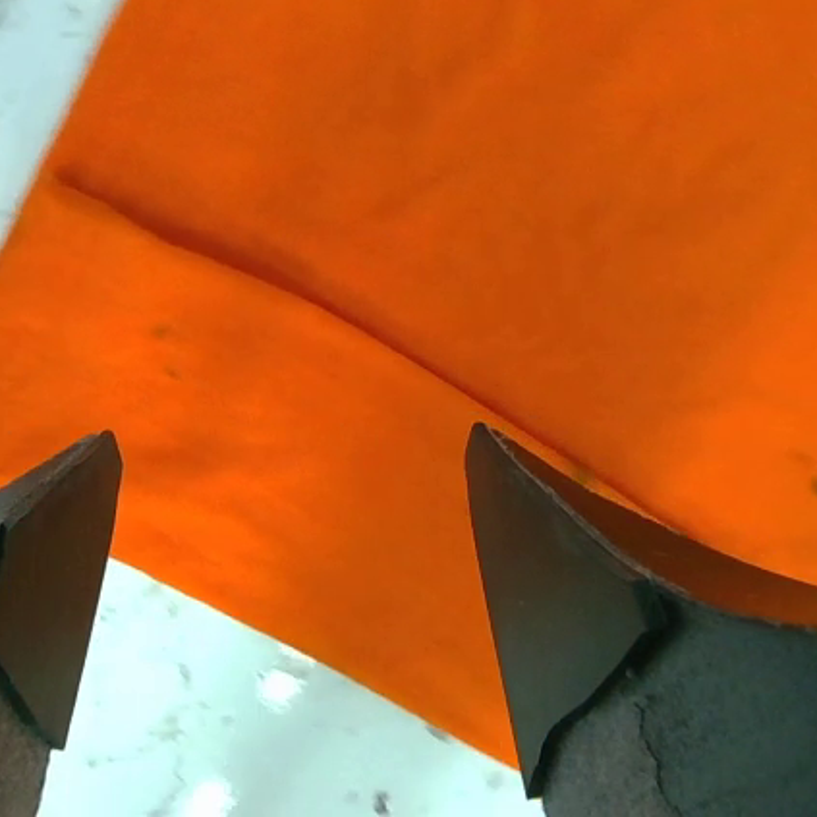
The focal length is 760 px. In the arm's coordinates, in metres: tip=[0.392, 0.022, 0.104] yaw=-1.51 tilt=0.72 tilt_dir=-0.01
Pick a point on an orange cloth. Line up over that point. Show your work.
Orange cloth: pixel (412, 165)
Where the gripper would land: (274, 370)
Offset right in the picture ~ 0.042 m
Offset up in the picture ~ 0.063 m
Picture right, in the arm's axes = (cos(yaw), sin(yaw)) = (cos(-1.51), sin(-1.51)) = (0.061, -0.998)
Picture up, in the arm's axes = (-sin(yaw), cos(yaw)) = (0.998, 0.061)
Move = offset right * picture right + offset up * picture up = 0.042 * (0.061, -0.998) + 0.063 * (0.998, 0.061) = (0.065, -0.038) m
Goal = tip + move = (0.392, 0.022) + (0.065, -0.038) = (0.457, -0.016) m
Length of the move = sqrt(0.065**2 + (-0.038)**2) = 0.075 m
Lined up before the move (within 0.02 m)? 0.075 >= 0.02, so no
